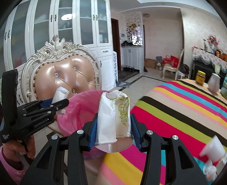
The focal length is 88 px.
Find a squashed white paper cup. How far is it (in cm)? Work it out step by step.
Position in the image: (115, 118)
Edges: (97, 121), (130, 121)
Span in pixels = 130 − 97 = 33 px
Actual span ≈ 4.0 cm
Distance = focal length × actual span ÷ span in pixels = 88 × 4.0 ÷ 33 = 10.7 cm
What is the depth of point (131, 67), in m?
3.207
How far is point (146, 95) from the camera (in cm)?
39.1
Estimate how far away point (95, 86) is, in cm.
60.7
